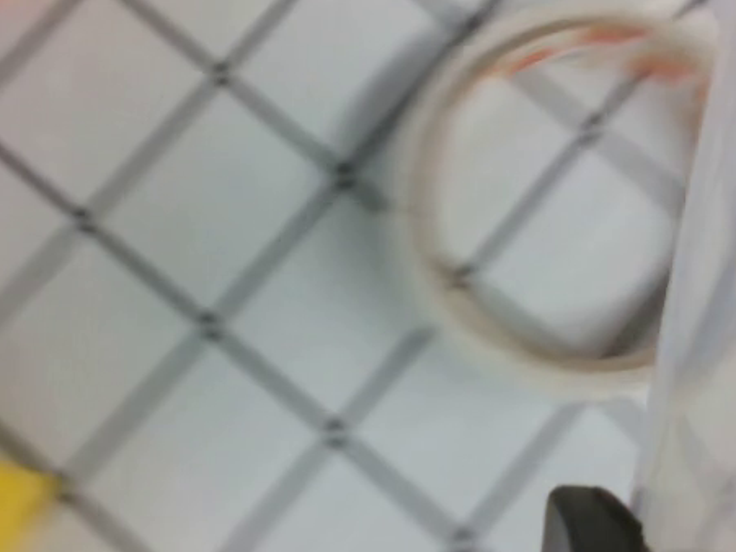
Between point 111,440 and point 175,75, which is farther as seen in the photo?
point 175,75

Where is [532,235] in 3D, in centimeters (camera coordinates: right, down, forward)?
(4.1, -1.0, 24.9)

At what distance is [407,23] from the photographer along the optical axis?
26.0 cm

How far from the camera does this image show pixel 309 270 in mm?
244

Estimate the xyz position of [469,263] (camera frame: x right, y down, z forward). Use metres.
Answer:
(0.025, -0.003, 0.246)

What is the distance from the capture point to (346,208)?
0.813 feet

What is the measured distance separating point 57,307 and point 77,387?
0.020 meters

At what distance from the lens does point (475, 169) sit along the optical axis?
9.91 inches

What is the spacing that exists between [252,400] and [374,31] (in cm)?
10.0

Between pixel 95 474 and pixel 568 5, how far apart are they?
158 millimetres

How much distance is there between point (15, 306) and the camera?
0.771 feet

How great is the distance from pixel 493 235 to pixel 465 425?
4.8 cm

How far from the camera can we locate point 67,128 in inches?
9.67

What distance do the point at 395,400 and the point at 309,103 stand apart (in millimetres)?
78

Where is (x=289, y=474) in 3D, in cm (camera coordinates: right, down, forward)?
(-1.8, 4.7, 23.2)

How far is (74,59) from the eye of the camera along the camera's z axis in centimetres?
25.0

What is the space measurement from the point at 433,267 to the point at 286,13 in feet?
0.252

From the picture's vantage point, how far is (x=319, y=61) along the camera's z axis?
256mm

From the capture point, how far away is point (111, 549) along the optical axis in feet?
0.736
